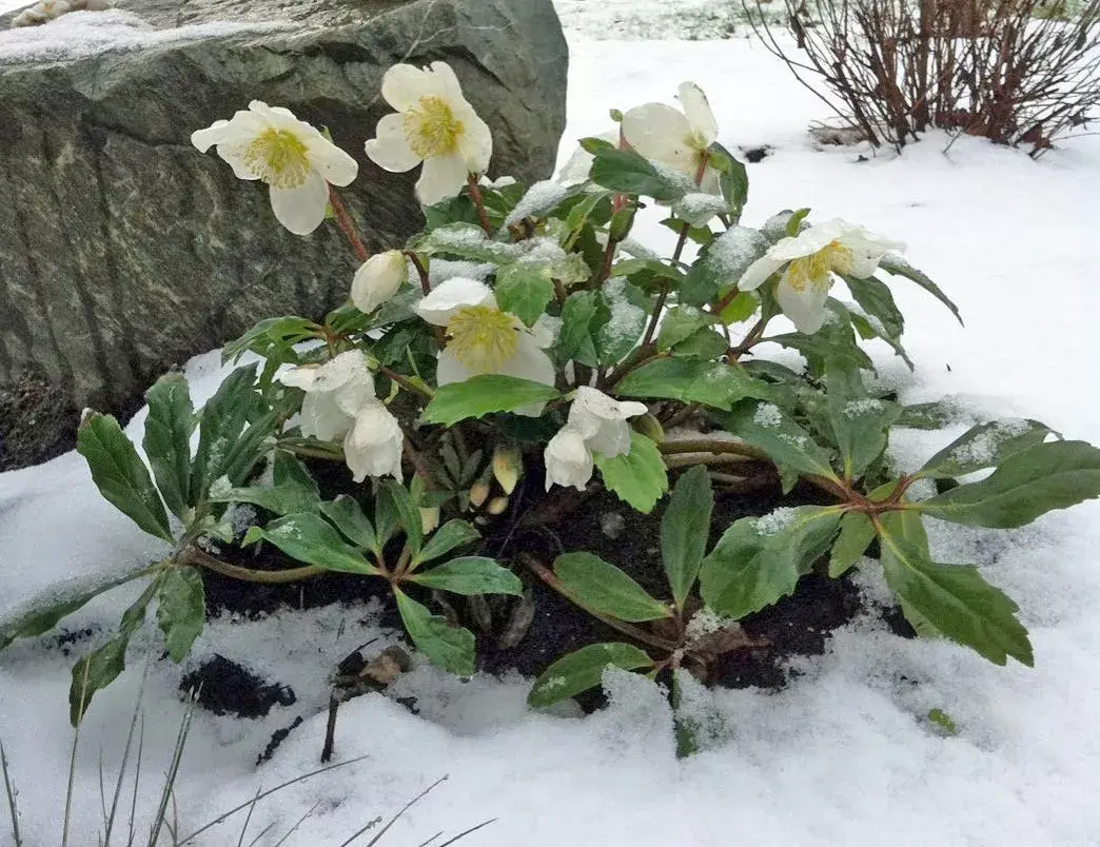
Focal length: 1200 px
length of the drooping flower @ [817, 268] (cm)	7.1
width of the yellow stamen @ [483, 338] (cm)	3.2
